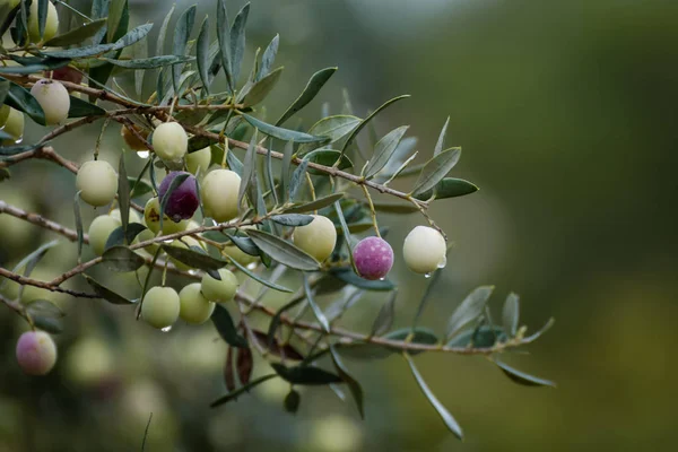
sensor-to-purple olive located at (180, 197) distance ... 40.2 cm
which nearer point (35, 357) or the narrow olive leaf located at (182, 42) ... the narrow olive leaf located at (182, 42)
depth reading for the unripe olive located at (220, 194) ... 40.3 cm
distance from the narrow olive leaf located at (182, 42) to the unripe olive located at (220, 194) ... 7.5 cm
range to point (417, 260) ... 42.5 cm
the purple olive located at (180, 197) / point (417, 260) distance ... 9.6 cm
